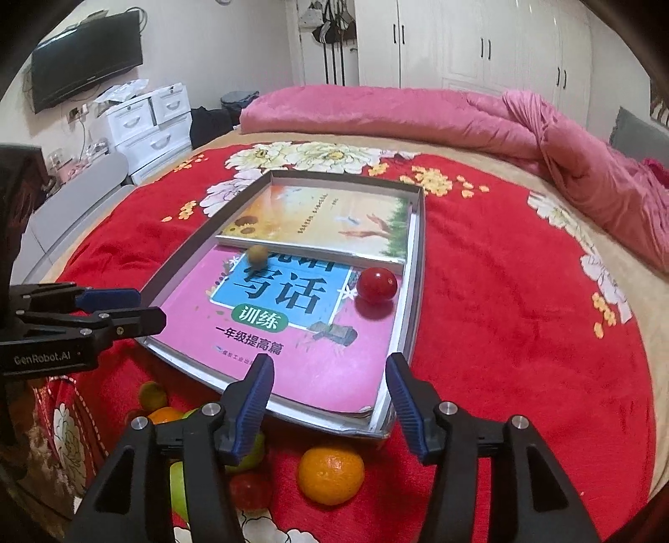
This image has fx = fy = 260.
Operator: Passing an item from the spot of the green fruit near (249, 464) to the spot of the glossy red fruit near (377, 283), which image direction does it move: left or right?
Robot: right
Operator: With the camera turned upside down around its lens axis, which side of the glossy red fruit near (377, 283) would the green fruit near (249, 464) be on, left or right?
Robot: right
